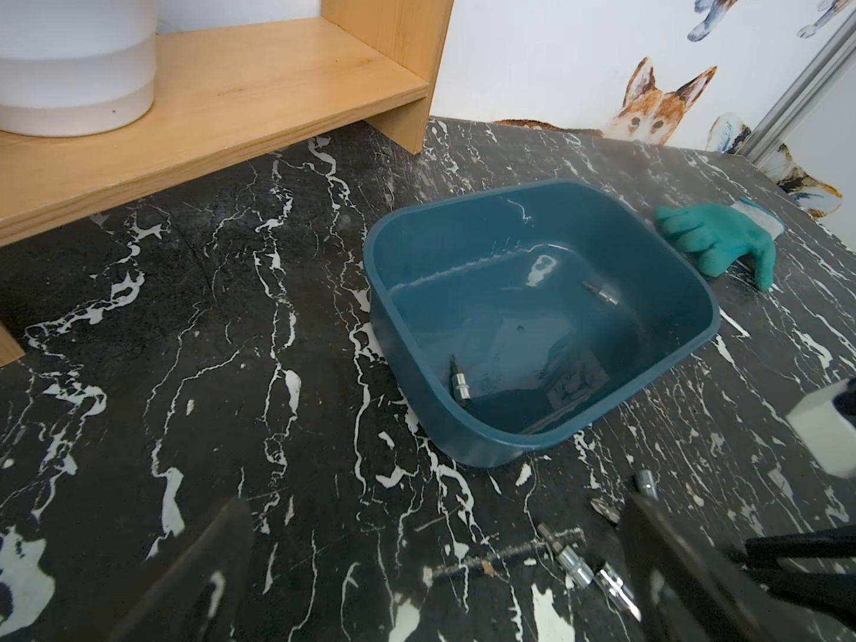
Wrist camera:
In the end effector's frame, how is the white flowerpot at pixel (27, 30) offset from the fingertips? Left by 178 millimetres / up by 107 millimetres / forward by 137 millimetres.
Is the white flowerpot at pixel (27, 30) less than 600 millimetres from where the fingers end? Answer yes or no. Yes.
